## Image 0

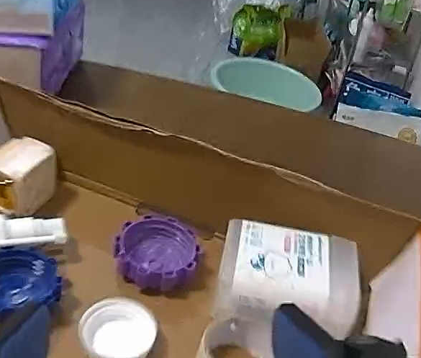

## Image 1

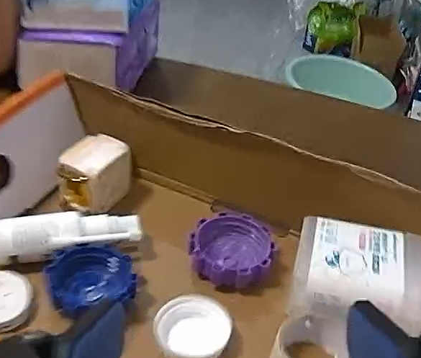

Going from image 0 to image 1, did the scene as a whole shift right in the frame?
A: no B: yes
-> B
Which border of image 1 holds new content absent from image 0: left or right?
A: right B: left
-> B
